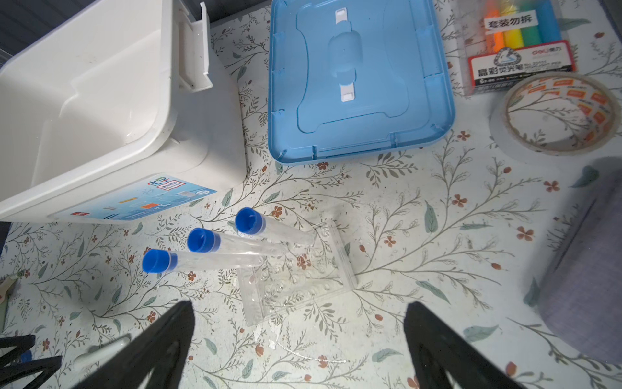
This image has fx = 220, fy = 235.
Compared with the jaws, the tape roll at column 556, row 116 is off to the right.
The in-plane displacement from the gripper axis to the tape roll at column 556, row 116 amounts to 0.28 metres right and 0.05 metres up.
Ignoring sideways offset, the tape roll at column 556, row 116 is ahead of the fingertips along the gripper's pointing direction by 0.18 metres.
